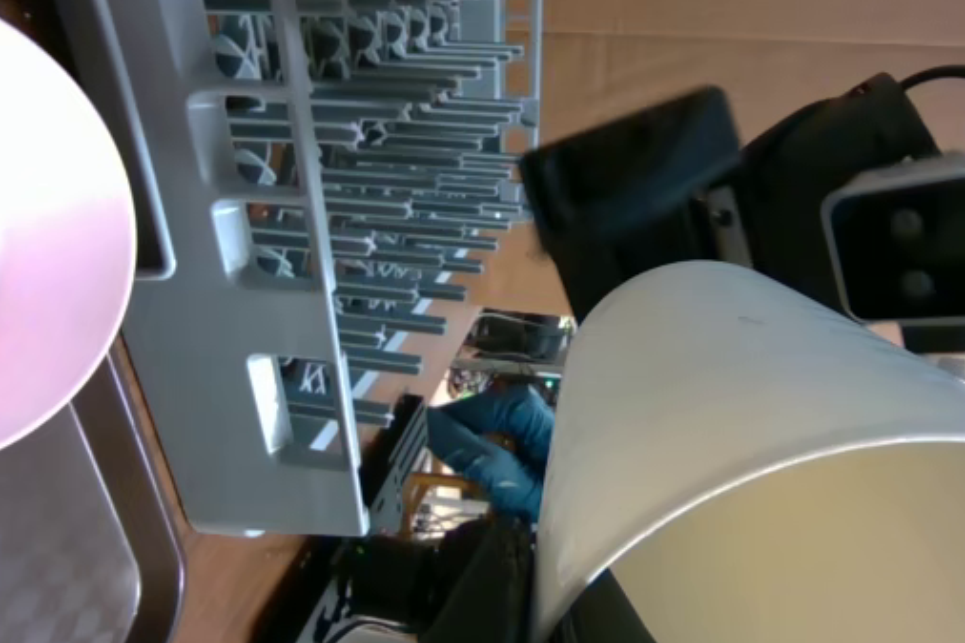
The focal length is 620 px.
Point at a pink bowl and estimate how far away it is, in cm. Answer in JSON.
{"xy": [21, 191], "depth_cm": 19.5}
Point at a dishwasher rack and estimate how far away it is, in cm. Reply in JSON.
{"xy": [306, 107], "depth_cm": 21.5}
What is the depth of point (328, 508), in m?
0.311
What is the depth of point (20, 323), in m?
0.196
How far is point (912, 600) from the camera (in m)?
0.102
